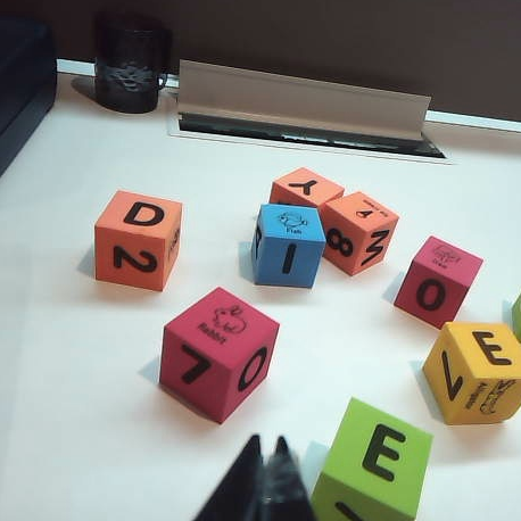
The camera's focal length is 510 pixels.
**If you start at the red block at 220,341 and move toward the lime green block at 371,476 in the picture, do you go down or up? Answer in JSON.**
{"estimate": "down"}

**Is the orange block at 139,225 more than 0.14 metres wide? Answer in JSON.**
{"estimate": false}

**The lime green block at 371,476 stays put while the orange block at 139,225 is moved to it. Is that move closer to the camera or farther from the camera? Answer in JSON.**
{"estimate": "closer"}

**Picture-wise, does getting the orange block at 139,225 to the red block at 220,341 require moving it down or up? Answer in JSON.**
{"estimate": "down"}

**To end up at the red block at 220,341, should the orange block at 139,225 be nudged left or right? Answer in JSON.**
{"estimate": "right"}

